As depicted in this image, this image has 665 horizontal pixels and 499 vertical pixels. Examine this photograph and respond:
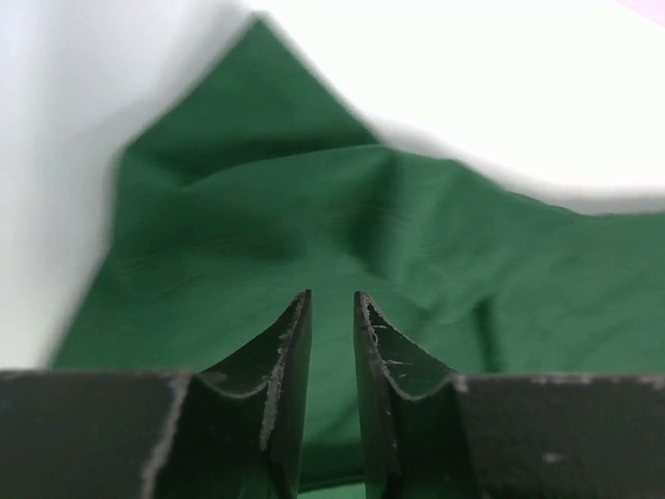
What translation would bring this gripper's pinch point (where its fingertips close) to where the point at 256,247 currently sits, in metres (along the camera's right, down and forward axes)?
(-0.028, -0.020, 0.005)

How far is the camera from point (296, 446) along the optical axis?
0.100 metres

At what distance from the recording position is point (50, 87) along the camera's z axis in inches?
4.99

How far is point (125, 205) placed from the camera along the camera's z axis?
0.439 ft

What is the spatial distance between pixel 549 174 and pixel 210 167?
0.566 feet

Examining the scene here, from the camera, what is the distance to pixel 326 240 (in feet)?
0.522

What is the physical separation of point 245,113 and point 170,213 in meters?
0.043

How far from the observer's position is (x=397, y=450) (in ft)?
0.192

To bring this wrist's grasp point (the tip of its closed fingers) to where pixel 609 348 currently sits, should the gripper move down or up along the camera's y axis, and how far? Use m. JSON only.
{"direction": "down", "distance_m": 0.045}

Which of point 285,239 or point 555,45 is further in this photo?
point 555,45

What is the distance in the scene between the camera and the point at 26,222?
13.2cm

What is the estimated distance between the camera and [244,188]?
0.141m

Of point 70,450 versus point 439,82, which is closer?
point 70,450

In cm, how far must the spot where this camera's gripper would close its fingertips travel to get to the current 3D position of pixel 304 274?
2.3

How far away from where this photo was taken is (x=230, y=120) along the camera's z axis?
0.136m

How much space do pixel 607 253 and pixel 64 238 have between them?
27.5 centimetres

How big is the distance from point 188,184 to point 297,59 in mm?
57

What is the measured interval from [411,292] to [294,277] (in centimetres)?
4.8

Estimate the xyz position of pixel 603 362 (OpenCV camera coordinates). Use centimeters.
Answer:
(17.5, 7.2, 26.3)

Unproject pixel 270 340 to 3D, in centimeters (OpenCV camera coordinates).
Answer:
(-1.6, 2.1, 9.9)

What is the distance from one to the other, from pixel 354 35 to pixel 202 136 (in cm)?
7.4

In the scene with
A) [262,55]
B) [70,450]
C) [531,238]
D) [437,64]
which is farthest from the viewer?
[531,238]

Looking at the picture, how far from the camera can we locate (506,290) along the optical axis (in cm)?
20.5

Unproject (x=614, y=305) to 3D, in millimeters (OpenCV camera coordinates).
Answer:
(177, 33, 255)

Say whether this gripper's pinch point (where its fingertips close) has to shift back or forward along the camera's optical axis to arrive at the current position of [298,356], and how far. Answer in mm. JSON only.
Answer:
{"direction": "back", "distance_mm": 47}

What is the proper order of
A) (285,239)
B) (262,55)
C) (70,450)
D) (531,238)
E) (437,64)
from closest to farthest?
(70,450) < (262,55) < (285,239) < (437,64) < (531,238)

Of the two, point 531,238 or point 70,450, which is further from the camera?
point 531,238
